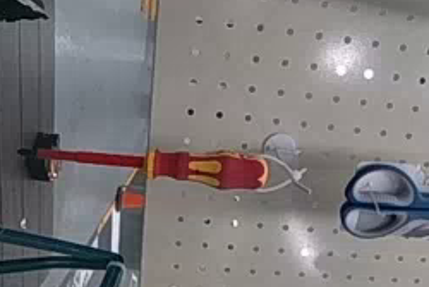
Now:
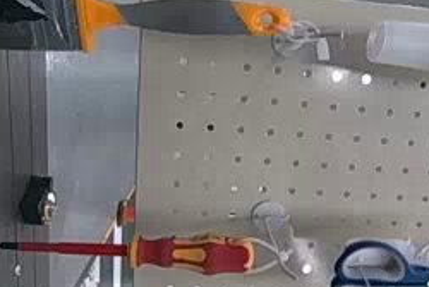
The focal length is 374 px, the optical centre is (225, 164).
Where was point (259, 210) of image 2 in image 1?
[271, 142]
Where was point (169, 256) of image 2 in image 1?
[185, 170]
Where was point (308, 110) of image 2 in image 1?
[322, 42]
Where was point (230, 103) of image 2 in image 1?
[247, 32]
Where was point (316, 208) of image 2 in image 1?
[327, 144]
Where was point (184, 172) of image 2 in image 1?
[199, 101]
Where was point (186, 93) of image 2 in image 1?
[203, 19]
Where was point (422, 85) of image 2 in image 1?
out of view
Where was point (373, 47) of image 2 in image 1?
out of view
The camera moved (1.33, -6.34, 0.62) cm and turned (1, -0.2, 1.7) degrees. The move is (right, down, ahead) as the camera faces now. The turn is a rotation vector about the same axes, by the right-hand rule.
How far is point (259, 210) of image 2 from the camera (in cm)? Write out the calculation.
Same point in image 1: (271, 142)
Lens distortion: small
Without the rotation = (271, 142) rotated by (-1, 0.2, -1.7) degrees = (272, 147)
Parallax in y = 147 − 210 = -63 px
Pixels from centre = 147 − 164 = -17 px
Depth = (focal length × move down − pixels from centre × move ahead) / parallax = (374 × (-6.34) − (-17) × 0.62) / (-63) = (-2371.16 − (-10.54)) / (-63) = -2360.62 / (-63) = 37.5 cm
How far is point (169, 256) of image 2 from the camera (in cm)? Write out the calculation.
Same point in image 1: (185, 170)
Lens distortion: small
Without the rotation = (185, 170) rotated by (-1, 0.2, -1.7) degrees = (187, 178)
Parallax in y = 178 − 256 = -78 px
Pixels from centre = 178 − 164 = 14 px
Depth = (focal length × move down − pixels from centre × move ahead) / parallax = (374 × (-6.34) − 14 × 0.62) / (-78) = (-2371.16 − 8.68) / (-78) = -2379.84 / (-78) = 30.5 cm
